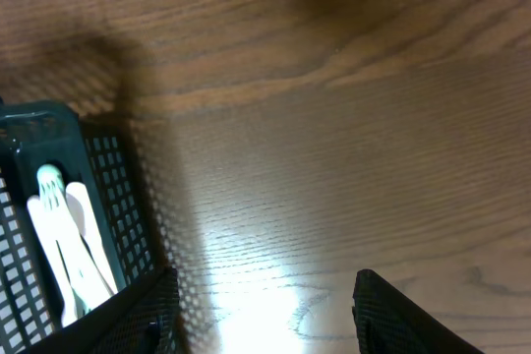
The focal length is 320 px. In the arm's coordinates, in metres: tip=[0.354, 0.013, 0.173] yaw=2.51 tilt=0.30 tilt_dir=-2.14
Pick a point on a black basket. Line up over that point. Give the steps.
Black basket: pixel (9, 138)
Spot straight below the gripper: (268, 188)
Gap right in the picture ≈ -0.196 m
Gap up in the picture ≈ 0.043 m
Picture right, in the arm's axes = (cos(yaw), sin(yaw)) = (cos(2.51), sin(2.51)) = (-0.807, 0.590)
Picture up, in the arm's axes = (-sin(yaw), cos(yaw)) = (-0.590, -0.807)
Move = gap right × picture right + gap up × picture up = -0.196 × (-0.807, 0.590) + 0.043 × (-0.590, -0.807) = (0.133, -0.150) m
Goal = tip + move = (0.354, 0.013) + (0.133, -0.150) = (0.487, -0.137) m
Distance to move = √(0.133² + (-0.150)²) = 0.200 m
Lined up to begin with (within 0.02 m)? 0.200 ≥ 0.02, so no
